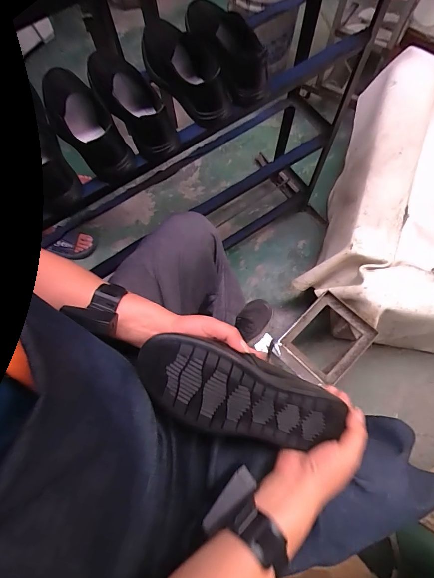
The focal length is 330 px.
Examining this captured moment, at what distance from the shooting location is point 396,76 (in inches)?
42.68

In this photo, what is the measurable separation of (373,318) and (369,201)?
0.353m

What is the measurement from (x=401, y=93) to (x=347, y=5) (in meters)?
0.530

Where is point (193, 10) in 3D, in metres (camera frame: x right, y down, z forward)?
(-0.047, -0.561, 0.666)

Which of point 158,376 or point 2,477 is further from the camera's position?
point 158,376

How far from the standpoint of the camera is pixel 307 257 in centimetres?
131.2

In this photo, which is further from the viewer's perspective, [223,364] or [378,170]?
[378,170]

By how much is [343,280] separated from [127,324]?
2.535 ft

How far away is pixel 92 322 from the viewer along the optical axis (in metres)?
0.387

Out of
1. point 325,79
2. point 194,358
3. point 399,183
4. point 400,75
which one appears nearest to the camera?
point 194,358

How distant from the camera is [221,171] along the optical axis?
4.606 feet

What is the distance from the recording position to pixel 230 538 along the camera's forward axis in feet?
1.085

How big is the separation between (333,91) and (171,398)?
1.485 m

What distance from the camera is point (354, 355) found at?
36.39 inches

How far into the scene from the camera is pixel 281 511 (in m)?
0.349

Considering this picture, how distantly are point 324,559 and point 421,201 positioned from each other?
1.089 m

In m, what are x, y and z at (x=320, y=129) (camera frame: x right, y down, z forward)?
(0.316, -0.486, 1.010)

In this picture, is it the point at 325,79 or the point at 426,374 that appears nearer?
the point at 426,374

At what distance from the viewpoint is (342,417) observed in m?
0.407

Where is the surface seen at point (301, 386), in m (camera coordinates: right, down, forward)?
(0.104, 0.121, 0.411)

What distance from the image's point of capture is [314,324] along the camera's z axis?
120.9 cm

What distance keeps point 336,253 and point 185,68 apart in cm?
61.8

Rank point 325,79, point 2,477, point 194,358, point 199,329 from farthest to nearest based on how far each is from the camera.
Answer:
point 325,79 > point 199,329 > point 194,358 > point 2,477
